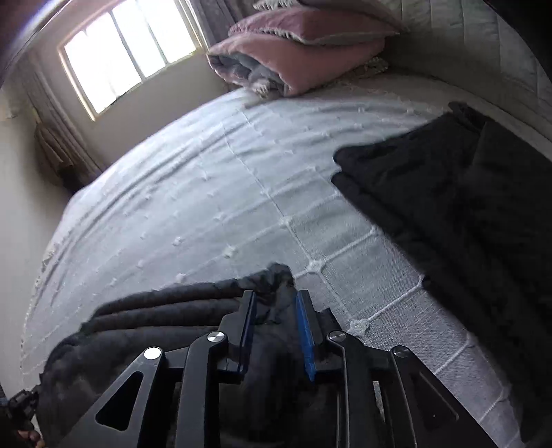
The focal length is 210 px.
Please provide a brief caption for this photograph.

Gripper handling black fabric on a bed

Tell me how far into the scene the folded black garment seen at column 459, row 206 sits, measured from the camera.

12.1 cm.

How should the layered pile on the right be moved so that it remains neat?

Support it from underneath and keep it level so that the layers do not slip or unfold.

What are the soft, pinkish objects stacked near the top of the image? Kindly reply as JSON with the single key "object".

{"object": "pillows"}

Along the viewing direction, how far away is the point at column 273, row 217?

24.9 cm.

